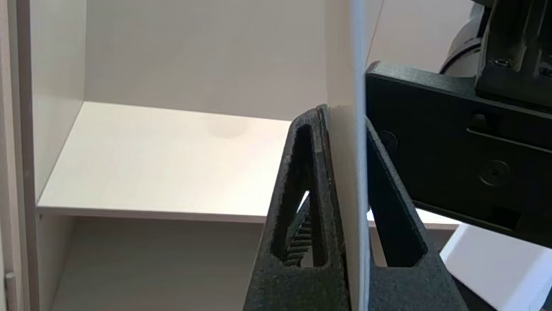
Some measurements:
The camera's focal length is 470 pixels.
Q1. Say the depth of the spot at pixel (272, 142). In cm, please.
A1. The spot at pixel (272, 142) sits about 121.5 cm away.

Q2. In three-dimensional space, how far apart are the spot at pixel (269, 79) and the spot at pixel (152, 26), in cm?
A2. 32.0 cm

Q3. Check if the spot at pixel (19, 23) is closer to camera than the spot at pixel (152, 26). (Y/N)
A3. Y.

